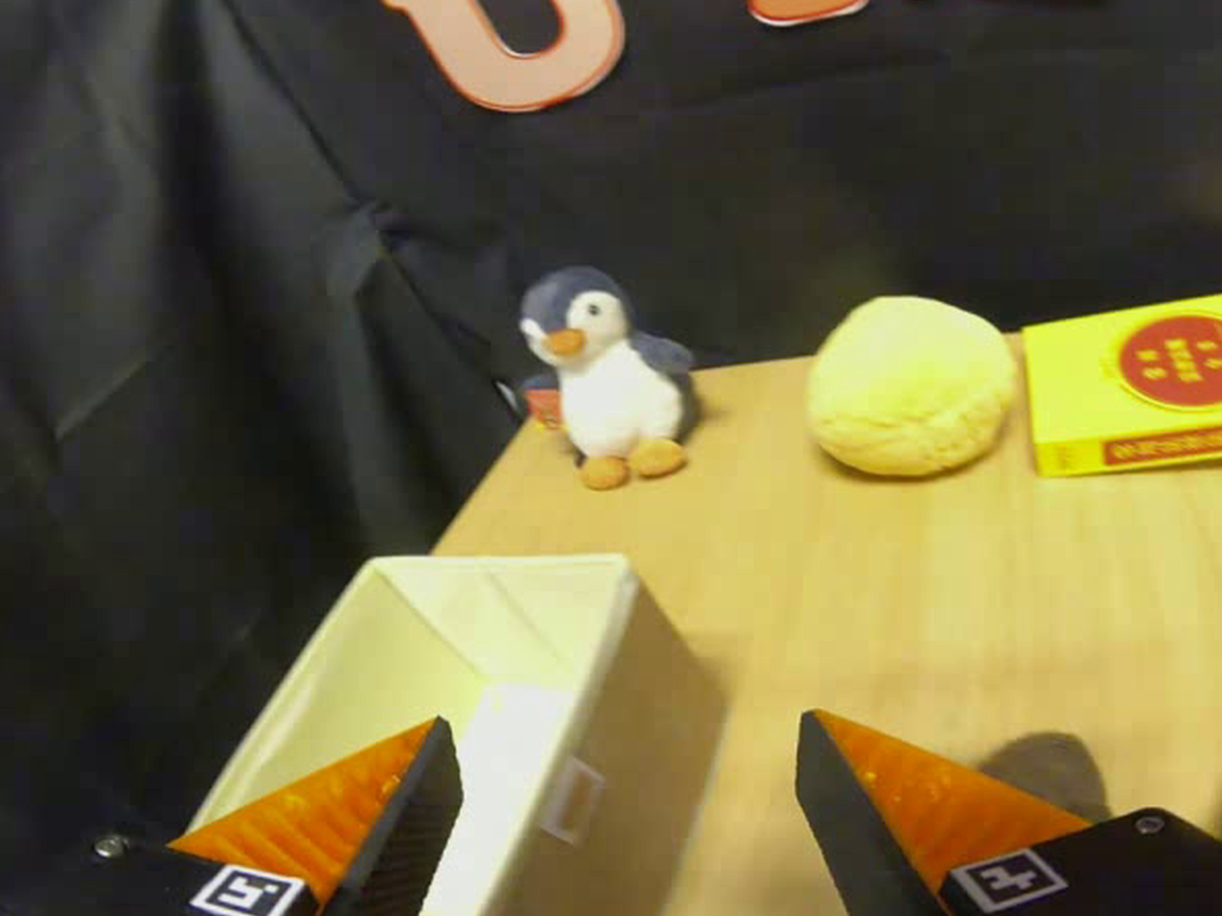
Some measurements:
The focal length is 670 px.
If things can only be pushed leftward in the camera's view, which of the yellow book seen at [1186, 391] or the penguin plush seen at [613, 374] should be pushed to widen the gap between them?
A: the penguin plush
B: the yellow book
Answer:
A
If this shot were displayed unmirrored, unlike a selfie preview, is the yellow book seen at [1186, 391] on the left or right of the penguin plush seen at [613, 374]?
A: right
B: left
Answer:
A
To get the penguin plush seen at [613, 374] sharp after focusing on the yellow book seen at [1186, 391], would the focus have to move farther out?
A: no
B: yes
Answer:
B
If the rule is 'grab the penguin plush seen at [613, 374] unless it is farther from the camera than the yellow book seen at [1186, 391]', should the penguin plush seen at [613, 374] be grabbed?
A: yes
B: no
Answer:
B
